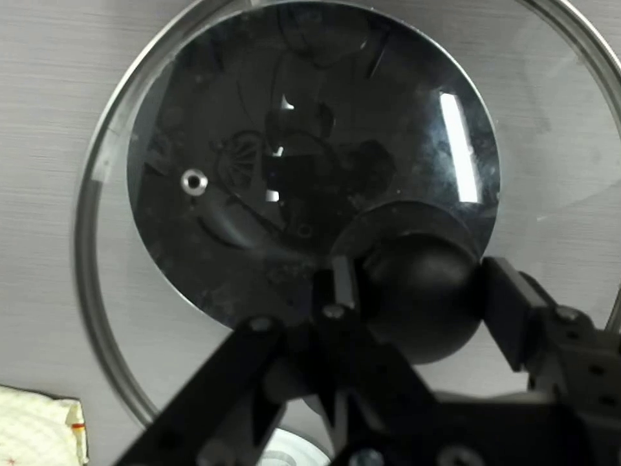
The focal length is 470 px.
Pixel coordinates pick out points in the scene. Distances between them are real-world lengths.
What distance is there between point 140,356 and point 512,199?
0.413 metres

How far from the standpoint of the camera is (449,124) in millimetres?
199

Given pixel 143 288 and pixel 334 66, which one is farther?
pixel 143 288

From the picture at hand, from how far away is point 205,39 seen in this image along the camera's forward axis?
0.188 metres

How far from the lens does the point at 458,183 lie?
0.204 metres

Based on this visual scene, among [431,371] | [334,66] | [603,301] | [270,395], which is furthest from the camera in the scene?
[431,371]

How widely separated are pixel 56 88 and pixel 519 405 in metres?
0.424

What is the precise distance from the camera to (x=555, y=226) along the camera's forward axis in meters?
0.417

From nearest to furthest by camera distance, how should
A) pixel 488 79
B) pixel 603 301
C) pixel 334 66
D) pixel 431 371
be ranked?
pixel 334 66 < pixel 488 79 < pixel 603 301 < pixel 431 371

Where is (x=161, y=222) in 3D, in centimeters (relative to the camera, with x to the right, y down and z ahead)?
(-6.3, -0.4, 20.3)

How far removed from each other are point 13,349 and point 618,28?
648mm

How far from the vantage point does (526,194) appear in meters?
0.408

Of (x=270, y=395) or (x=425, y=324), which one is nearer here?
(x=270, y=395)

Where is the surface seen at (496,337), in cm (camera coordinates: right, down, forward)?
(6.1, 3.4, 15.3)

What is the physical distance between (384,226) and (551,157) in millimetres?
295

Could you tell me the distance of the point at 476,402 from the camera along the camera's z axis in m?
0.095

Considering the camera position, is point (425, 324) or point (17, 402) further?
point (17, 402)

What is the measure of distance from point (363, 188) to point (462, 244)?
2.29 inches

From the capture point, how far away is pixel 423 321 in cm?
15.1

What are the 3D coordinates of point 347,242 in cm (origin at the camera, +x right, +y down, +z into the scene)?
(1.3, 0.3, 17.0)

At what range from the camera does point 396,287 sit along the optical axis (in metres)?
0.151

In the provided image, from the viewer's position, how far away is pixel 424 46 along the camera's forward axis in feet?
0.630

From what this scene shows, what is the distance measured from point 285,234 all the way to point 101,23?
27.8 cm
